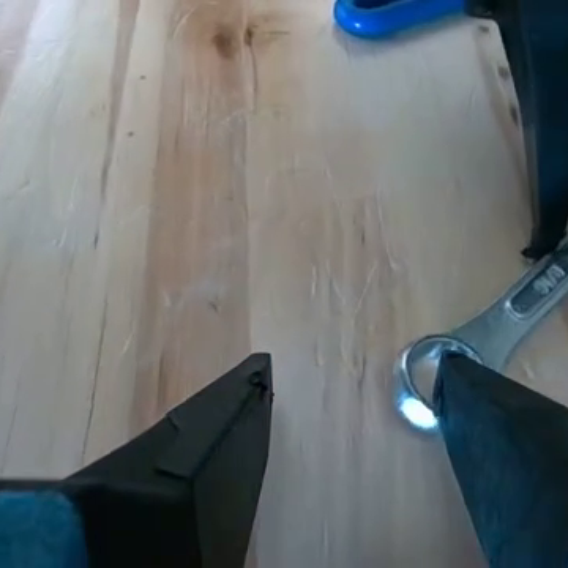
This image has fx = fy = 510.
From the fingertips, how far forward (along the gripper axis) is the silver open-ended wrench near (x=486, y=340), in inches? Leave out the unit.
0.3
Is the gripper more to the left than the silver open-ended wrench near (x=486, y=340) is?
Yep
